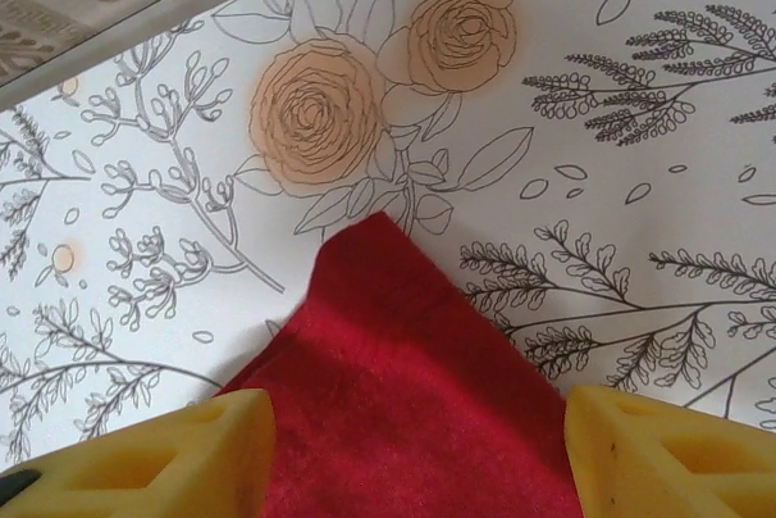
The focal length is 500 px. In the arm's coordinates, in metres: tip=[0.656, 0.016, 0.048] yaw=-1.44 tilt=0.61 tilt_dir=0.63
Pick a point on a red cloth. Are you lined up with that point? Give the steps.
Red cloth: at (416, 421)
Spot straight below the gripper: (446, 385)
Gap right in the picture: about -0.007 m
Gap up in the picture: about -0.009 m
Picture right, in the arm's axes = (cos(yaw), sin(yaw)) = (cos(-1.44), sin(-1.44)) = (0.130, -0.991)
Picture up, in the arm's axes = (-sin(yaw), cos(yaw)) = (0.991, 0.130)
Move = gap right * picture right + gap up * picture up = -0.007 * (0.130, -0.991) + (-0.009) * (0.991, 0.130) = (-0.010, 0.006) m
Target = tip + move = (0.656, 0.016) + (-0.010, 0.006) = (0.646, 0.022) m
Length of the move = sqrt((-0.010)^2 + 0.006^2) = 0.012 m
Lined up (within 0.02 m)? 0.012 < 0.02, so yes
